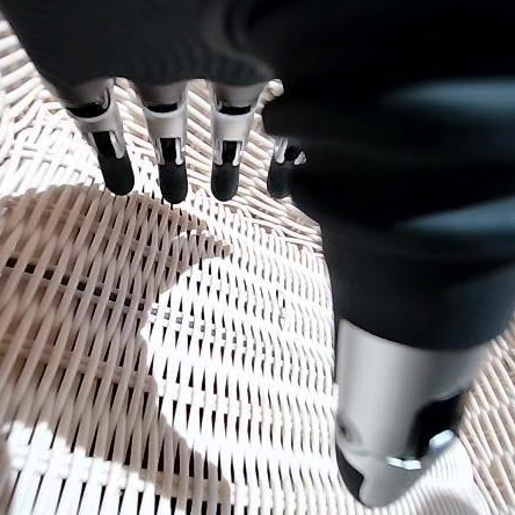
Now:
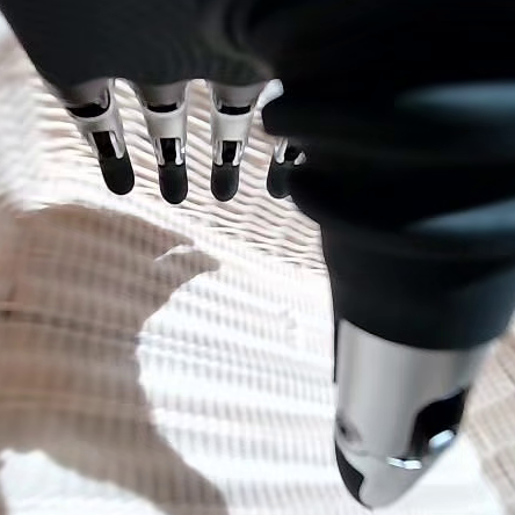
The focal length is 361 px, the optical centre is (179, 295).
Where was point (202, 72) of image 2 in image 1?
on the gripper
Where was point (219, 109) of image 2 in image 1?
on the gripper
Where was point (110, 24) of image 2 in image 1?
on the gripper
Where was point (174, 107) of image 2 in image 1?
on the gripper
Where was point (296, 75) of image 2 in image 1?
on the gripper
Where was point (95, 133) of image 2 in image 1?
on the gripper
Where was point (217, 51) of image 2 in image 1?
on the gripper
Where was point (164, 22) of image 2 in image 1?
on the gripper
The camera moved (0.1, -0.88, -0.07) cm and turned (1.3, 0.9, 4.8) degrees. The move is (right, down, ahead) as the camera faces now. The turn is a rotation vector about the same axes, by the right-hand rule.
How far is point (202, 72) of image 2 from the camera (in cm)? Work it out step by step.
In image 1: it moves with the camera, so can't triangulate
Estimated depth ≈ 7.2 cm
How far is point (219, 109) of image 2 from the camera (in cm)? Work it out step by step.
In image 1: it moves with the camera, so can't triangulate
Estimated depth ≈ 12.4 cm
